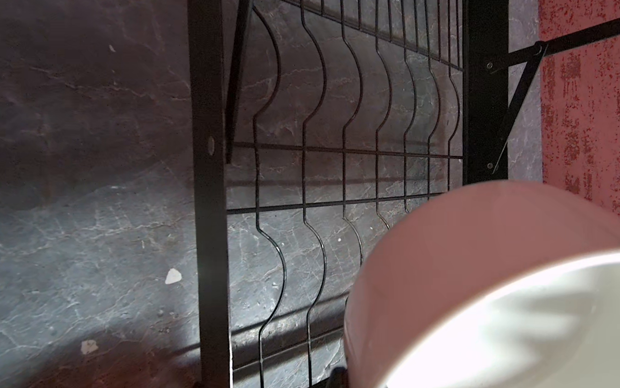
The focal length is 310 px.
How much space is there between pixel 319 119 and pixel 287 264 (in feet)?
0.356

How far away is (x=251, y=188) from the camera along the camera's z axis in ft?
0.735

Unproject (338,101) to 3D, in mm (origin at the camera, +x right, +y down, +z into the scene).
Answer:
(26, -72, 261)

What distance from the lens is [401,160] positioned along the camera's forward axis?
305 mm

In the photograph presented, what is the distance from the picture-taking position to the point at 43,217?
17.1cm

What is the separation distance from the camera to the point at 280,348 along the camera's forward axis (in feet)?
0.774

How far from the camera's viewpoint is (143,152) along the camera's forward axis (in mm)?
192

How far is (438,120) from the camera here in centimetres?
33.3

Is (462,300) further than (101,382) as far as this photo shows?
No

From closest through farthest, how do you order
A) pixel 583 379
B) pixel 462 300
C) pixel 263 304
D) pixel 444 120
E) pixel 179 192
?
1. pixel 462 300
2. pixel 583 379
3. pixel 179 192
4. pixel 263 304
5. pixel 444 120

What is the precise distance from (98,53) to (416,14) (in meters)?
0.272

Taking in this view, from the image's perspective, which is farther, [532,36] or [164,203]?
[532,36]

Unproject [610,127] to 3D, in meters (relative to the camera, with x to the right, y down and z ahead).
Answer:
(0.515, -0.107, 0.466)

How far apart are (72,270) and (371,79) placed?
243 mm

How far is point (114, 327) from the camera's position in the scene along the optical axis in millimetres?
184

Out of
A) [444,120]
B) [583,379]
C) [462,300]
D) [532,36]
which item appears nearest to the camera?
[462,300]

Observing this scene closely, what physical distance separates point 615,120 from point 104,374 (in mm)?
715

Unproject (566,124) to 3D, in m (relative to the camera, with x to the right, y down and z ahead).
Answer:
(0.479, -0.122, 0.519)

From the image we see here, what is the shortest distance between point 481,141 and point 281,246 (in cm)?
23.9

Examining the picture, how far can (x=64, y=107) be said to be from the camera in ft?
0.574

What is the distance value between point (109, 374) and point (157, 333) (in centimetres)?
2.7

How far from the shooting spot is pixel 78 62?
0.584ft

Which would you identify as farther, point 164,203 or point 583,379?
point 164,203
